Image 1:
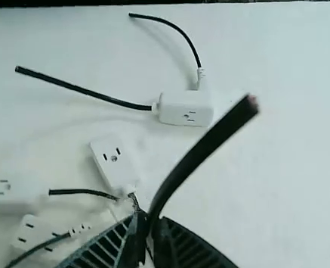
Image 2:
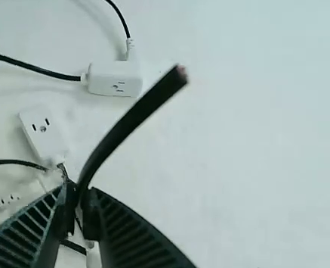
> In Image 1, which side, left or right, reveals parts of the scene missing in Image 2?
left
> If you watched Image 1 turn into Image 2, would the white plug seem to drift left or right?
left
